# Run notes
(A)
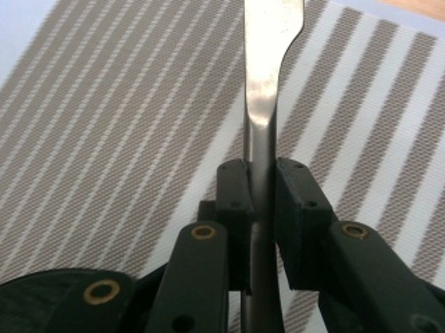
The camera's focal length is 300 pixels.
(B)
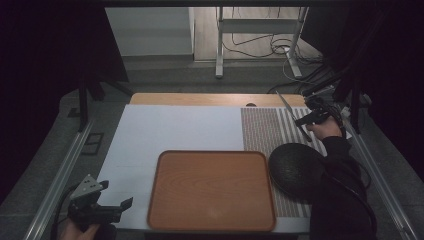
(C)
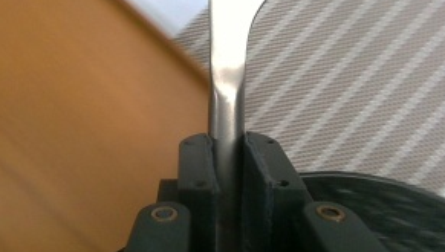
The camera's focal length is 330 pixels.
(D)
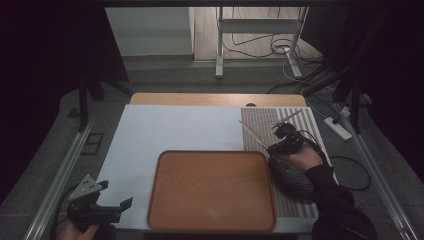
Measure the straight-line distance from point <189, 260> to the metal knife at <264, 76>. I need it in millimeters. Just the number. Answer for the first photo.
65
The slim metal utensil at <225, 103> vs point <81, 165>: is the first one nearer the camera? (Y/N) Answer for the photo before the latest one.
Y
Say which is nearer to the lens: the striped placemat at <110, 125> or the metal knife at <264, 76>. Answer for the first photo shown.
metal knife
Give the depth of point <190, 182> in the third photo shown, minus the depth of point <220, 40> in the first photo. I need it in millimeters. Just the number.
-116
